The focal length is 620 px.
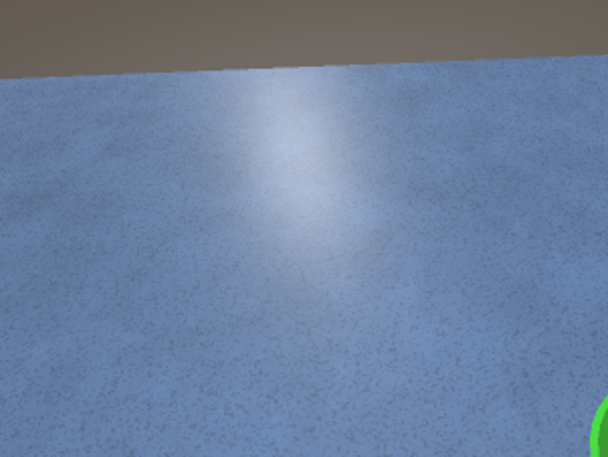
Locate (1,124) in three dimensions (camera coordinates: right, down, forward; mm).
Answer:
(-307, -106, 743)

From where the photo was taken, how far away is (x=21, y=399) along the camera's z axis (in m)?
0.407

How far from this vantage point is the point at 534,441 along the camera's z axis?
11.82 inches

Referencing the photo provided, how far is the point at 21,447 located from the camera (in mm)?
376

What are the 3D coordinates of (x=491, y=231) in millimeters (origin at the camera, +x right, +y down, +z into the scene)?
(140, 2, 443)

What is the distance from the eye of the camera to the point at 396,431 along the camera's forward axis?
12.81 inches

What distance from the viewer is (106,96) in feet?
2.499

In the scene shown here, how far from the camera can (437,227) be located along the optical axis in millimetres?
460

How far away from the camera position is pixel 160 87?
75.7 centimetres

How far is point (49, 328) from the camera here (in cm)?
45.5

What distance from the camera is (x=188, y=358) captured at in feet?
1.325
